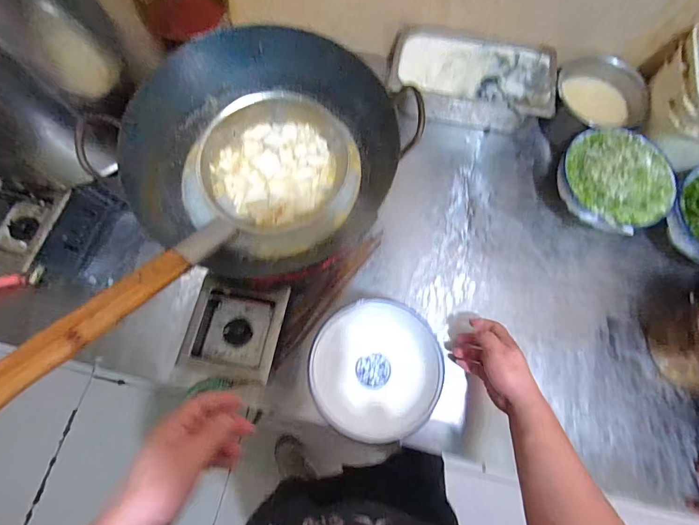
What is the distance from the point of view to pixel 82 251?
0.673 metres

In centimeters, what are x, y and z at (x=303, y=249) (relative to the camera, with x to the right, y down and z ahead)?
(-6.8, -1.9, 53.9)

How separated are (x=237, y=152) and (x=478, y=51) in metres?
0.556

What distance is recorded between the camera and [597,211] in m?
0.619

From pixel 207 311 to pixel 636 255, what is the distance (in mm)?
811

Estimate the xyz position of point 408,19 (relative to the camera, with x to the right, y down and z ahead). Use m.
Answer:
(0.124, -0.513, 0.751)

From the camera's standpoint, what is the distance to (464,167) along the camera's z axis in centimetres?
75.3

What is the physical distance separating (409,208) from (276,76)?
0.338m

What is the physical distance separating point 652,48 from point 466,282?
1.903 feet

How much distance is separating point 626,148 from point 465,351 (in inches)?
17.50

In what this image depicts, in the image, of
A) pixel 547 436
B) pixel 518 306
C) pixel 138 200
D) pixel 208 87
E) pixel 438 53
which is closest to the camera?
pixel 547 436

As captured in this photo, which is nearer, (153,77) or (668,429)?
(153,77)

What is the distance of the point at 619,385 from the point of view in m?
0.619

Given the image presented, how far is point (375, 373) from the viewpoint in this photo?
60.4 cm

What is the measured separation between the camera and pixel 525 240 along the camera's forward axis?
2.296ft

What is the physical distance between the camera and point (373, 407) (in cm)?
58.0

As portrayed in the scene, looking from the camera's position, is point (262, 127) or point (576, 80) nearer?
point (262, 127)

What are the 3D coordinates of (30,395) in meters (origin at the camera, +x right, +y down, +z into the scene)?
(-1.128, 0.471, 1.307)

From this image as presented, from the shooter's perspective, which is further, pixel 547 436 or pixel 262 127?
pixel 262 127

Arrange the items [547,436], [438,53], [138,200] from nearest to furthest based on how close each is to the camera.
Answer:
1. [547,436]
2. [138,200]
3. [438,53]

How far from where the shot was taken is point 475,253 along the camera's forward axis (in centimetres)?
69.3

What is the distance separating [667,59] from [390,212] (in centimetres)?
58.3

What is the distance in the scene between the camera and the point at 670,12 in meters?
0.622
